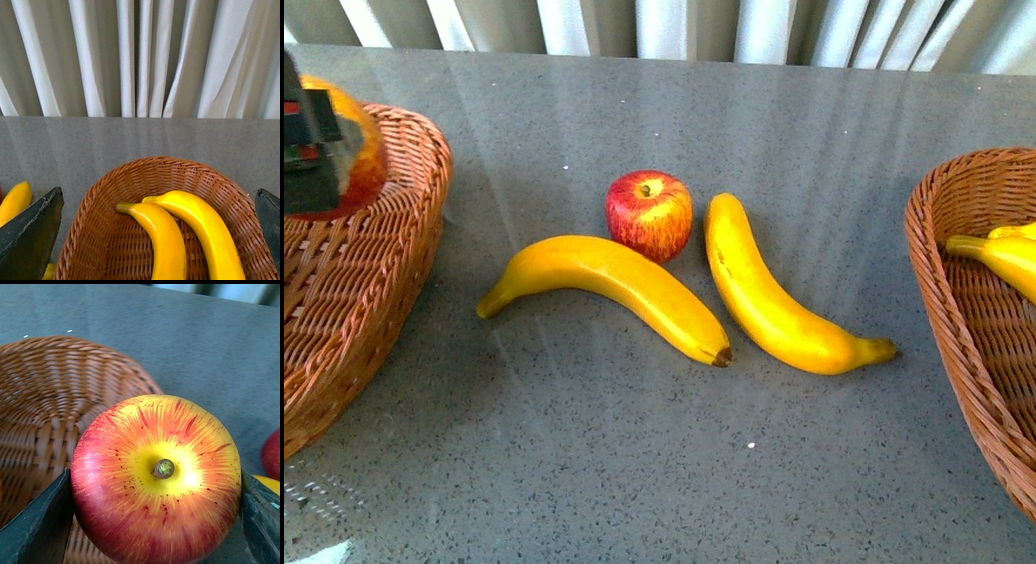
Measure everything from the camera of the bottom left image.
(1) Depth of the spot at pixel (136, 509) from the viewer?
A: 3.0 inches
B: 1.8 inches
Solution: A
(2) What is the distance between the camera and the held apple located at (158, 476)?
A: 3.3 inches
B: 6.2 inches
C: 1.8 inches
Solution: A
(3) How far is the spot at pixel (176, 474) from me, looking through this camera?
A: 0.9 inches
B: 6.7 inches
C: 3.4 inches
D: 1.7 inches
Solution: C
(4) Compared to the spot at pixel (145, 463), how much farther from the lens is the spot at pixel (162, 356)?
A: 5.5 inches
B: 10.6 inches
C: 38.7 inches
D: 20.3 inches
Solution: B
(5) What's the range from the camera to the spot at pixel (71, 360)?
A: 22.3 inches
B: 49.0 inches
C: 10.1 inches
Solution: C
